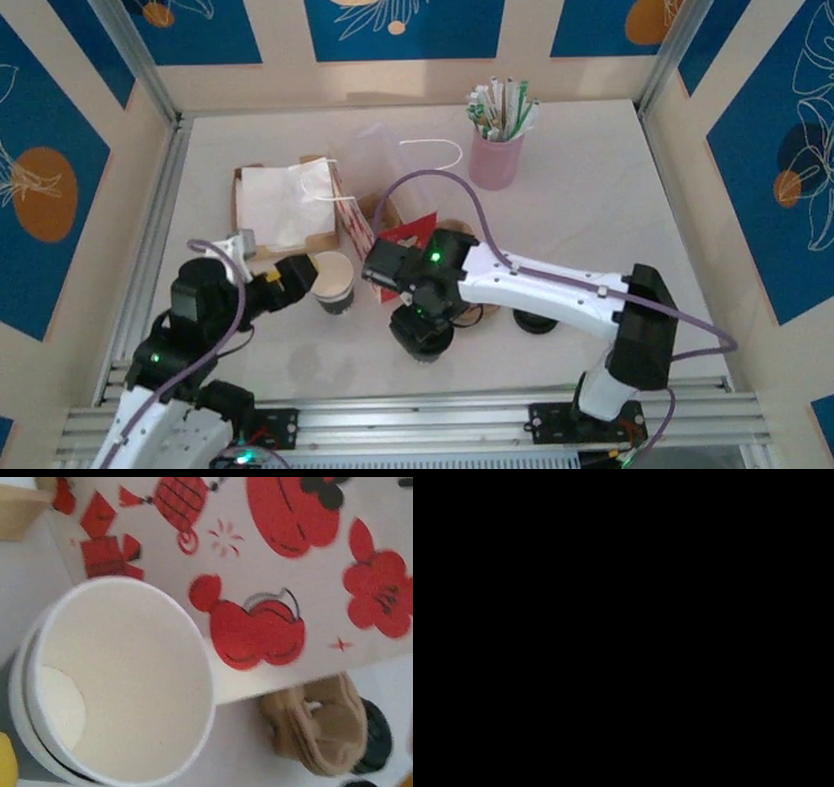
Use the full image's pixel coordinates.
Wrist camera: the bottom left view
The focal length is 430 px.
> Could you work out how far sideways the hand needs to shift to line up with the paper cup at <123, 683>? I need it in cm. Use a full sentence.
Laterally, the paper cup at <123, 683> lies away from the gripper tips by 5.6 centimetres to the left.
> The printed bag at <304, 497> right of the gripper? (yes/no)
yes
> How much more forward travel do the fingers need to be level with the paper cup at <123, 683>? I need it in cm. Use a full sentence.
The approach-axis offset between the TCP and the paper cup at <123, 683> is 12.5 centimetres.
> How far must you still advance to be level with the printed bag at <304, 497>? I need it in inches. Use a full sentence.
Along the gripper's pointing direction, the printed bag at <304, 497> lies ahead of the fingertips by 5.0 inches.
